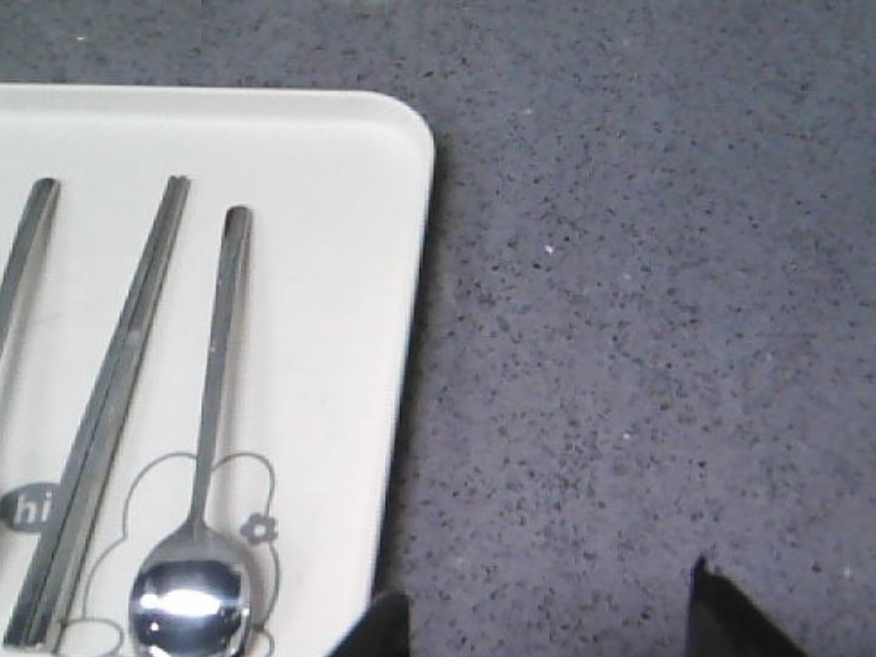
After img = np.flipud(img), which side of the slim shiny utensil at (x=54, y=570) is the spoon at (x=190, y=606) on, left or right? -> right
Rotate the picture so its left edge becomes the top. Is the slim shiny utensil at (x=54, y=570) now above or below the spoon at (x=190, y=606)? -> above
